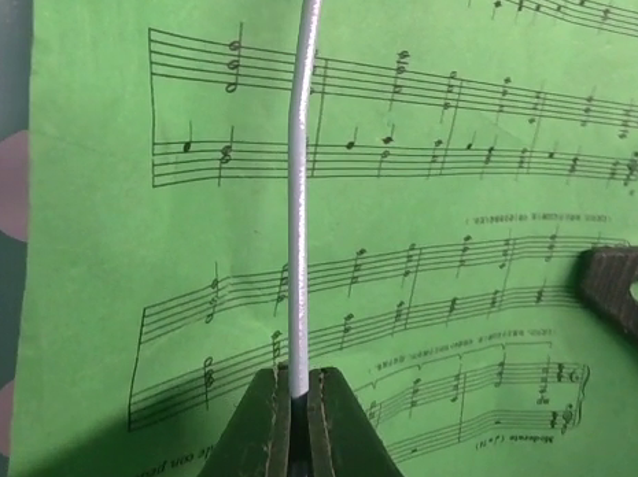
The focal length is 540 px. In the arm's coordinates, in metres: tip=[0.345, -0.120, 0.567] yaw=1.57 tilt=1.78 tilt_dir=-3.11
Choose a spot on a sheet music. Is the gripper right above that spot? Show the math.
Sheet music: at (526, 41)
Spot straight below the gripper: (301, 401)
Offset right in the picture ≈ 0.049 m
Offset up in the picture ≈ 0.061 m
Picture right, in the arm's axes = (cos(yaw), sin(yaw)) = (cos(1.57), sin(1.57)) = (0.001, 1.000)
Picture up, in the arm's axes = (-sin(yaw), cos(yaw)) = (-1.000, 0.001)
Move = offset right * picture right + offset up * picture up = 0.049 * (0.001, 1.000) + 0.061 * (-1.000, 0.001) = (-0.061, 0.049) m
Goal = tip + move = (0.345, -0.120) + (-0.061, 0.049) = (0.284, -0.071) m
Distance to move = sqrt((-0.061)^2 + 0.049^2) = 0.078 m
Lined up (within 0.02 m)? 0.078 >= 0.02, so no
